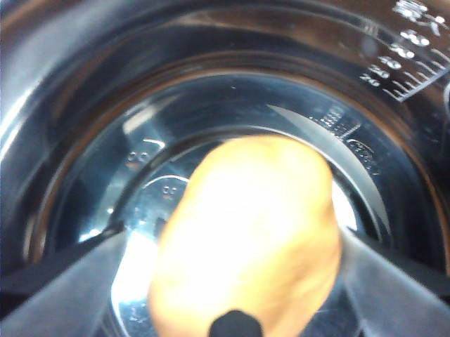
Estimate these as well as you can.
(1) Is the potato near (245, 238) less than 8 centimetres from where the fingers end? (Y/N)
Solution: Y
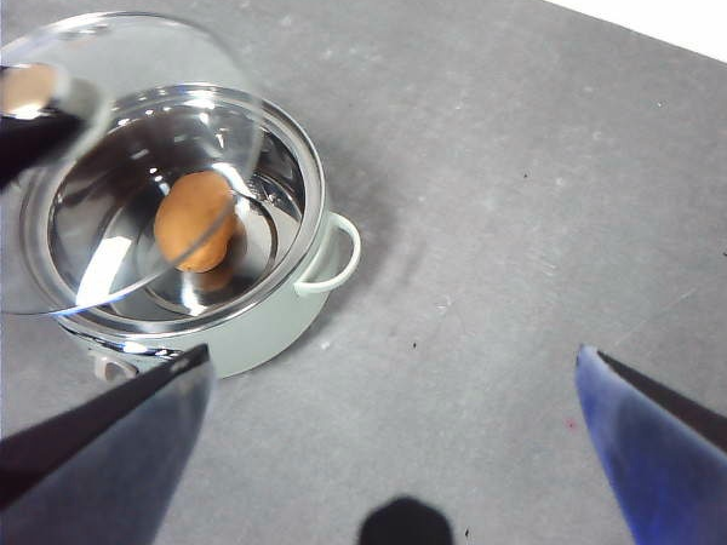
(2) Is the pot near (282, 326) less than 60 centimetres from where the fingers end? (Y/N)
Solution: Y
